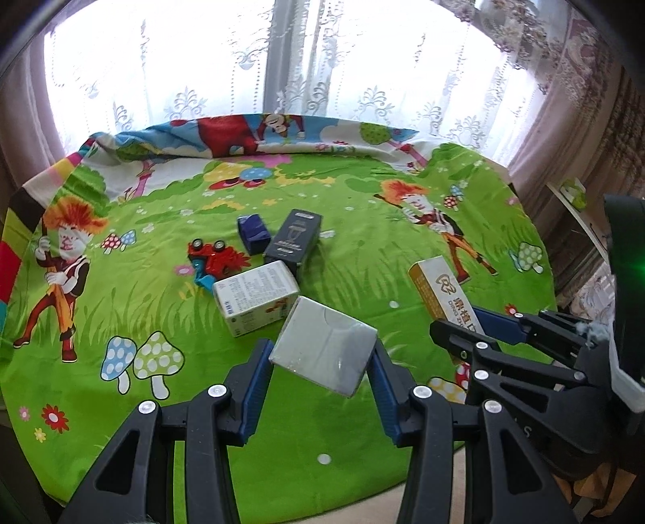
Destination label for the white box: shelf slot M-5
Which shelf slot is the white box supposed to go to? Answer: The white box should go to shelf slot M-5.
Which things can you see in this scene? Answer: Small boxes, toy vehicles, cartoon cloth, curtains, black gripper arms
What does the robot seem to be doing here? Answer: Picking up small boxes
Please tell me the depth of the red toy car at <216, 256> as seen from the camera. Answer: 24.0 cm
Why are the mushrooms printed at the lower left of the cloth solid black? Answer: They aren't black; one has a blue spotted cap and the other a green spotted cap.
How much distance separates the camera from the bright cartoon cloth at <363, 226>? Answer: 34.7 cm
